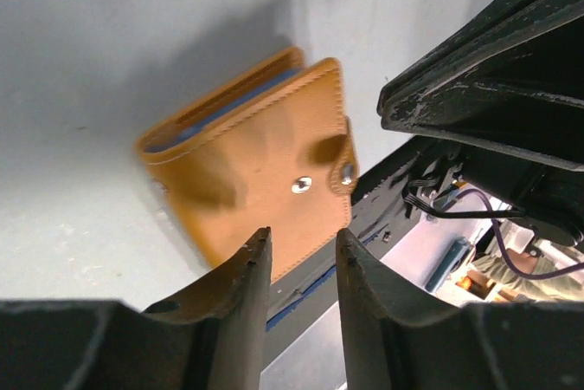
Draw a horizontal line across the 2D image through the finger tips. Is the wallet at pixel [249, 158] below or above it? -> above
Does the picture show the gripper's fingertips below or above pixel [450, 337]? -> above
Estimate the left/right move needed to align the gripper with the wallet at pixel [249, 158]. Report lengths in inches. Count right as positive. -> -0.8
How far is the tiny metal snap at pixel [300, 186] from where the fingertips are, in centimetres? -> 2.7
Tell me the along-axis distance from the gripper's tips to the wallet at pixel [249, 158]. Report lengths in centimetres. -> 1.7
